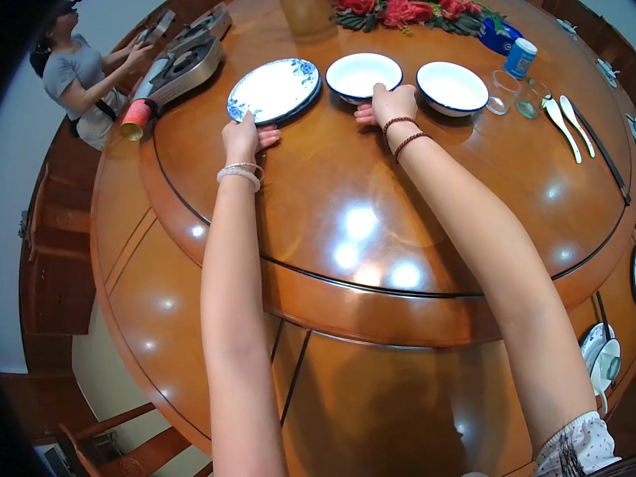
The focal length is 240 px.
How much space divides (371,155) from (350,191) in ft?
0.195

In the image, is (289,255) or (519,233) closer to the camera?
(519,233)

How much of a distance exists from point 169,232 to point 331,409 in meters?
0.381

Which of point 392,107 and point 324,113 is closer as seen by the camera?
point 392,107

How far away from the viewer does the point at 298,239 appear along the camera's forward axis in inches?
11.95

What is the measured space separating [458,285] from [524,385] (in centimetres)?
15.5

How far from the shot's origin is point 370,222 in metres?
0.288

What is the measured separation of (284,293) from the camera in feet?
0.960

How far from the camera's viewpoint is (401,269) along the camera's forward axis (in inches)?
10.53

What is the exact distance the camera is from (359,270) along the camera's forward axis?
0.276 metres

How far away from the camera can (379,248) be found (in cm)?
27.7

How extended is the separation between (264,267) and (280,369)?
0.170m

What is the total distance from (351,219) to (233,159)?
0.163m

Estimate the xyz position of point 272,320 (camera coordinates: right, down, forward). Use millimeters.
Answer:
(-72, 124, 356)

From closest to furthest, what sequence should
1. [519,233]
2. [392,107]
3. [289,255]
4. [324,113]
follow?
[519,233], [392,107], [289,255], [324,113]

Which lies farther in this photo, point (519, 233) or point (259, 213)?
point (259, 213)

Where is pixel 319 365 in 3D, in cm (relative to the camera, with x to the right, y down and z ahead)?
(-0.2, 18.8, 32.9)

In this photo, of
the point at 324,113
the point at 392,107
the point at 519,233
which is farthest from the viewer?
the point at 324,113

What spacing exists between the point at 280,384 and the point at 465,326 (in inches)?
11.23

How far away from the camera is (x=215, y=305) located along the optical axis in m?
0.190

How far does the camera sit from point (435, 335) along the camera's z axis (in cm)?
24.1

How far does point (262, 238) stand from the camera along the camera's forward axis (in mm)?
317

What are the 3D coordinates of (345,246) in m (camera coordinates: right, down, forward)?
(0.032, 0.010, 0.287)
